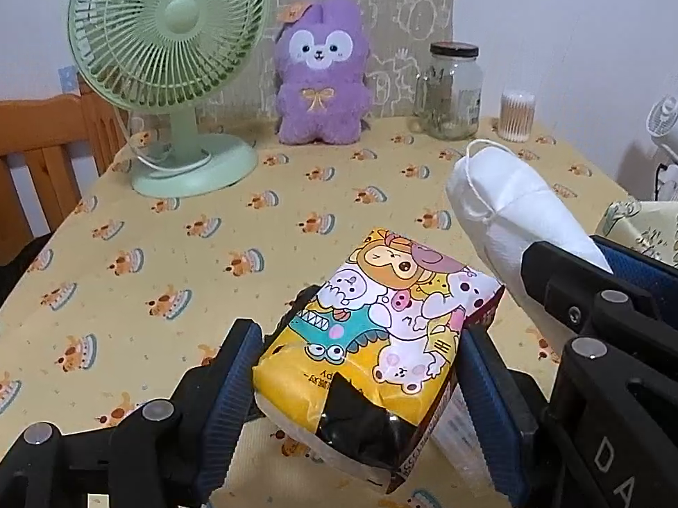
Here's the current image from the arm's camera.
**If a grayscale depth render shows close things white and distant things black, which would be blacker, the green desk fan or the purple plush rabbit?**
the purple plush rabbit

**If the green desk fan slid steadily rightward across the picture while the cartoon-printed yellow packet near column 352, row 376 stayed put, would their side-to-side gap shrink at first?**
yes

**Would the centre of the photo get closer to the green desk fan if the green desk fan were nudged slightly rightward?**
yes

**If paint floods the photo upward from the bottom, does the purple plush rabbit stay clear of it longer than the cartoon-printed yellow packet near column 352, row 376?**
yes

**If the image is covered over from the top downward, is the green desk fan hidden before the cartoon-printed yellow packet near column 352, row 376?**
yes

